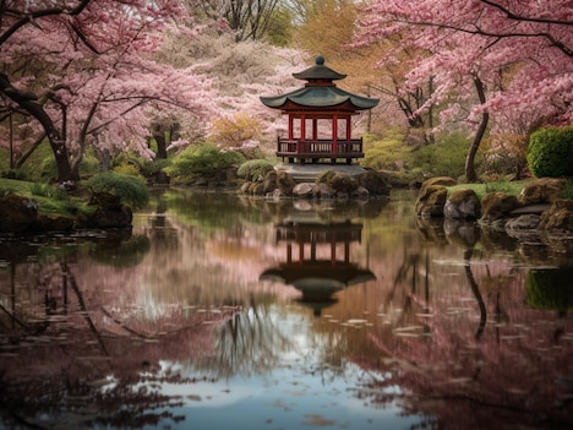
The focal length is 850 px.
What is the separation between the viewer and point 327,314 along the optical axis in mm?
8072

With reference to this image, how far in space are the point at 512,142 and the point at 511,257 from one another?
12304 millimetres

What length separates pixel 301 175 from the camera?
3468cm

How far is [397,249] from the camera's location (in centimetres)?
1396

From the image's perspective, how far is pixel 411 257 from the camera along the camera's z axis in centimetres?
1267

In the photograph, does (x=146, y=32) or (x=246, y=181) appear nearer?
(x=146, y=32)

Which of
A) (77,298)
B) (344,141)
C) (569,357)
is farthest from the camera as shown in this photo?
(344,141)

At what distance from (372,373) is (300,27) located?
160ft

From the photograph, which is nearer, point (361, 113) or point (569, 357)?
point (569, 357)

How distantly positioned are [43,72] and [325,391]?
19.5 meters

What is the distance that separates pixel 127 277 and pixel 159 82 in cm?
1119

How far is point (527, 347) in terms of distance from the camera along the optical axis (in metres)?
6.53

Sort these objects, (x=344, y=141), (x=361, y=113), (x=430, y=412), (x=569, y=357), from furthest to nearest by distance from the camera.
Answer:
1. (x=361, y=113)
2. (x=344, y=141)
3. (x=569, y=357)
4. (x=430, y=412)

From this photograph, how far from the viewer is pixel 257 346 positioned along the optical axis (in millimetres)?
6717

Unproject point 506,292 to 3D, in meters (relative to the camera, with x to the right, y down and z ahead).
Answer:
(2.39, 0.84, 9.20)

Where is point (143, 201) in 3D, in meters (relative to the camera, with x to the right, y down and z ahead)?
(-3.20, -0.30, 19.15)

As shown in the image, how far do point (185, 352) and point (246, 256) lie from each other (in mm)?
6509

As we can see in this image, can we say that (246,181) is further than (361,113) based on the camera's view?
No

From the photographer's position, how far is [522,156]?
2456 centimetres

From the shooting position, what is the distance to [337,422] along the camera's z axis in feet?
15.8

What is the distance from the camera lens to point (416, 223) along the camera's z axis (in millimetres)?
19658

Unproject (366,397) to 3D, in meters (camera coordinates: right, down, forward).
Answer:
(0.50, 1.14, 5.29)

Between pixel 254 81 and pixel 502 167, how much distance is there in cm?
1819
